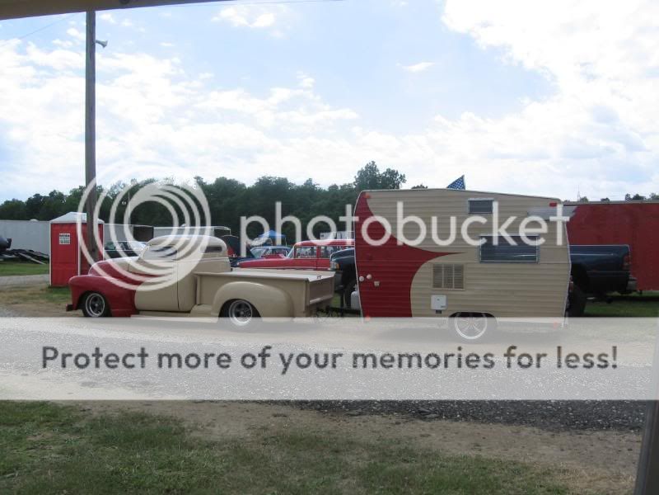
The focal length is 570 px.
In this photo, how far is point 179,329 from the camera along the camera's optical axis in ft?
35.4

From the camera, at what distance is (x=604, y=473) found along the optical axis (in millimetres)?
4258

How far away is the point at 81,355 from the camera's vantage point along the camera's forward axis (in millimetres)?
8117

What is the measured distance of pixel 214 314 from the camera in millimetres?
10648

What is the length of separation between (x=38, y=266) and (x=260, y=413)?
109 ft

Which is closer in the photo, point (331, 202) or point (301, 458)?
point (301, 458)

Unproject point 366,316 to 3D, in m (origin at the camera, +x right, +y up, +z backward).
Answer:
(0.67, -1.24, -10.29)

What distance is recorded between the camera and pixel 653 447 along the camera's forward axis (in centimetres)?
207

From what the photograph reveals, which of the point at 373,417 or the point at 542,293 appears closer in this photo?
the point at 373,417

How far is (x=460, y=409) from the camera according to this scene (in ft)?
19.2

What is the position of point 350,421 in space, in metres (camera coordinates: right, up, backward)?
(0.20, -1.66, -5.47)

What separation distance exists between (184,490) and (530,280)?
7299 mm

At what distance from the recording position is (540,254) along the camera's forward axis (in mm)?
9672

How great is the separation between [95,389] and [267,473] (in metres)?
3.13

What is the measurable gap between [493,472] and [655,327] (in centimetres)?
907

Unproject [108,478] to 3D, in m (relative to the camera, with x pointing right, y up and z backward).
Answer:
(-1.56, -1.63, -4.04)

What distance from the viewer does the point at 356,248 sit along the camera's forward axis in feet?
34.0

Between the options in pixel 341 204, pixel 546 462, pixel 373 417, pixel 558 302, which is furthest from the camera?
pixel 341 204

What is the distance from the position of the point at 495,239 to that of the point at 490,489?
6461 mm

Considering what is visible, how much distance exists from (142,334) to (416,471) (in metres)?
6.95

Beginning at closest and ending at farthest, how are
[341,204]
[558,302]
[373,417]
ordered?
1. [373,417]
2. [558,302]
3. [341,204]

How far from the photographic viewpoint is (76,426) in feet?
17.1

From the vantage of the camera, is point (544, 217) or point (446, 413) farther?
point (544, 217)
